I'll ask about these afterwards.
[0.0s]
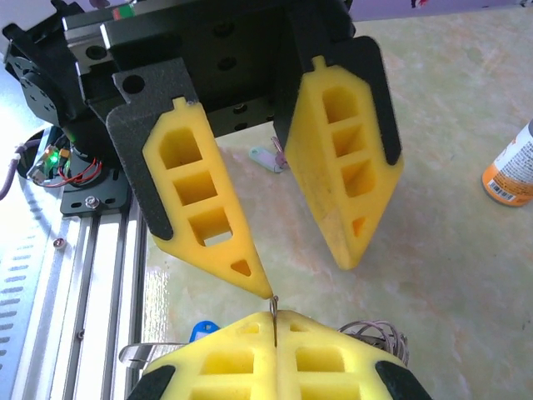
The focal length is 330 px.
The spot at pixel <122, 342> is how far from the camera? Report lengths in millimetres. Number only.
276

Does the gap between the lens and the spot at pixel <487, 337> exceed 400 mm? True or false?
false

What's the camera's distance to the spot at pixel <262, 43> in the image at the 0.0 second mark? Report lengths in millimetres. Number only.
108

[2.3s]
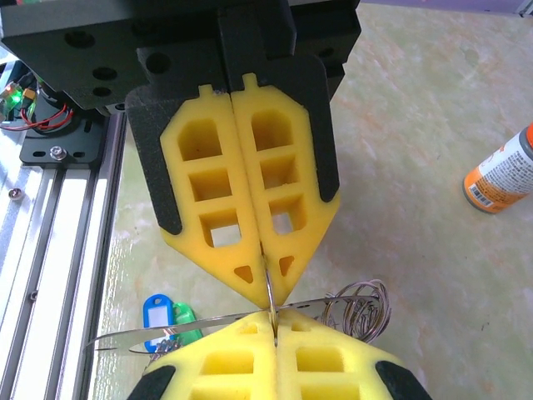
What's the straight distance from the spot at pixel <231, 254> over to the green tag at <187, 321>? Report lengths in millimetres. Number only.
196

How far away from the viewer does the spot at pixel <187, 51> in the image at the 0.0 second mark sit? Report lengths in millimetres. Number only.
100

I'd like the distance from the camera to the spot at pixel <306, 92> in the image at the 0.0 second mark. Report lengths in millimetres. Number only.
99

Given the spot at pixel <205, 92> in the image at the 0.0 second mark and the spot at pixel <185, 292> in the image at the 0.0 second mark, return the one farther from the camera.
spot at pixel <185, 292> in the image at the 0.0 second mark

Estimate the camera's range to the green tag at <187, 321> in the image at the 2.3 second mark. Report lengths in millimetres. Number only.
259

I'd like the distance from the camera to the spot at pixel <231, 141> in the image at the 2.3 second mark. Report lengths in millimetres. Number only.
85

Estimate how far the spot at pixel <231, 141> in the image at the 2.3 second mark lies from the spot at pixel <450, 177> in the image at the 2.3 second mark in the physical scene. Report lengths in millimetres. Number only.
363

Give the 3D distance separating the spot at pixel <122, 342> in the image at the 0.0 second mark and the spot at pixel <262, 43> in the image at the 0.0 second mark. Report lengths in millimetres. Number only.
272

